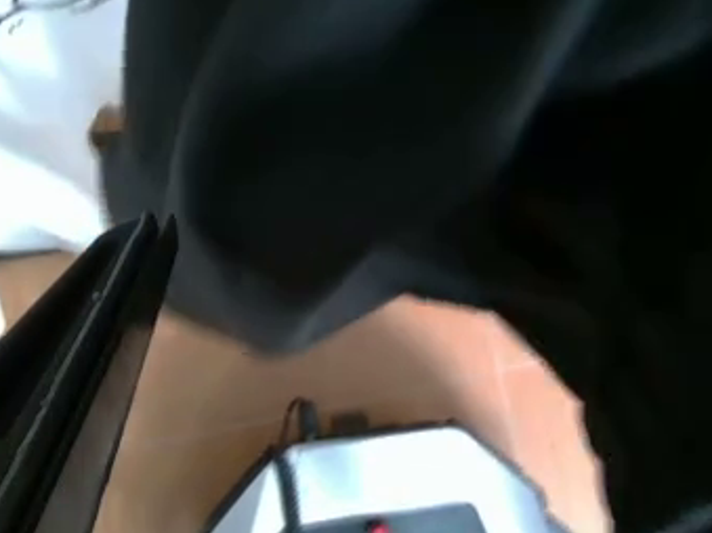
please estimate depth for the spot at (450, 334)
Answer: About 118.2 cm
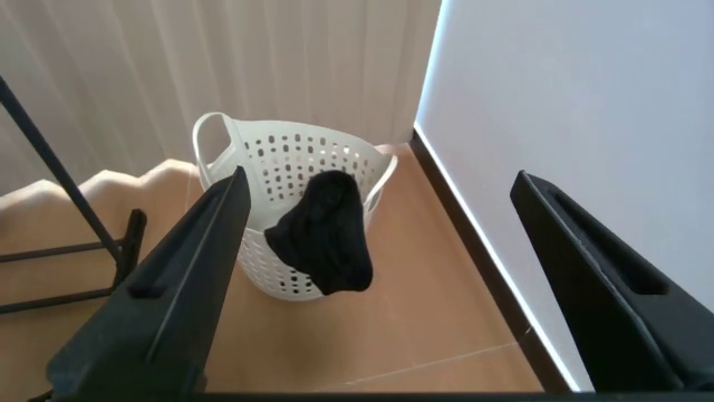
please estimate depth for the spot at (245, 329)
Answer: About 89.1 cm
